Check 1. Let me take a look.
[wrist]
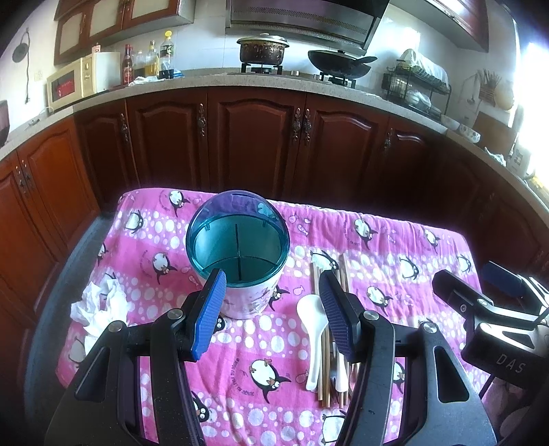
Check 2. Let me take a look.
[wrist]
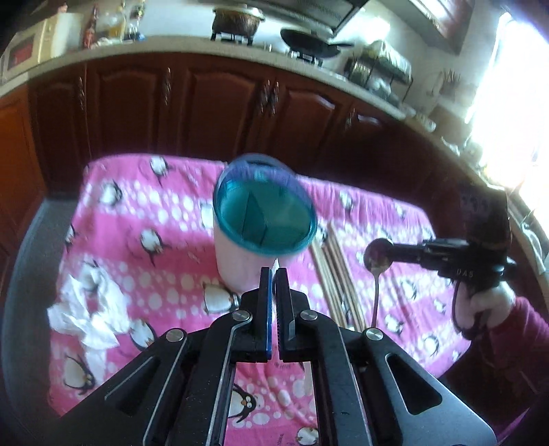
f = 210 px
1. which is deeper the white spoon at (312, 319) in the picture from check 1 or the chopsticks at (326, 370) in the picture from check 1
the white spoon
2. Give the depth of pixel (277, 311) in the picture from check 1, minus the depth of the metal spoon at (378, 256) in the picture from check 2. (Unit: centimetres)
8.3 cm
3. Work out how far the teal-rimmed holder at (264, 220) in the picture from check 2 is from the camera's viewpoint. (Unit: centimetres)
approximately 25.3 cm
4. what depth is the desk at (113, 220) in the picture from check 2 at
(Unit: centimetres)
approximately 26.3 cm
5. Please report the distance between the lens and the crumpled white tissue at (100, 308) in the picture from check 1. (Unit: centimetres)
approximately 22.5 cm
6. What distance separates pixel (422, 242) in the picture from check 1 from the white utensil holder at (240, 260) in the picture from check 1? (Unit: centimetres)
approximately 40.3 cm
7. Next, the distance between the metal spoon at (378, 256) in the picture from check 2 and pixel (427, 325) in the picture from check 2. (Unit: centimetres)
approximately 28.5 cm
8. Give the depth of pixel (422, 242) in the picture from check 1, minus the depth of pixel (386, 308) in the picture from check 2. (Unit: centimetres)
6.7 cm
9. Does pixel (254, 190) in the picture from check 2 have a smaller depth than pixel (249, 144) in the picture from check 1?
yes
